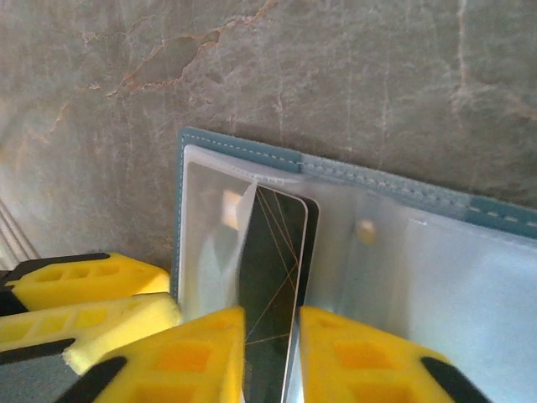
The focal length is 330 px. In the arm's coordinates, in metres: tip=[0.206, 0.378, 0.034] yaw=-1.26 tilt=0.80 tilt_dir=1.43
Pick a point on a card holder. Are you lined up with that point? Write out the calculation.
Card holder: at (401, 264)
Where the gripper would land if lowered straight down: (276, 320)
Gap right in the image: about 0.033 m
Gap up in the image: about 0.023 m
Image right, in the arm's axes = (cos(yaw), sin(yaw)) = (cos(-1.26), sin(-1.26)) = (0.306, -0.952)
Image up, in the arm's axes = (-sin(yaw), cos(yaw)) = (0.952, 0.306)
Move = gap right * image right + gap up * image up = 0.033 * (0.306, -0.952) + 0.023 * (0.952, 0.306) = (0.032, -0.024) m
Target = tip + move = (0.206, 0.378) + (0.032, -0.024) = (0.238, 0.354) m
Length of the move = sqrt(0.032^2 + (-0.024)^2) = 0.040 m
Lined up (within 0.02 m)? 0.040 >= 0.02, so no
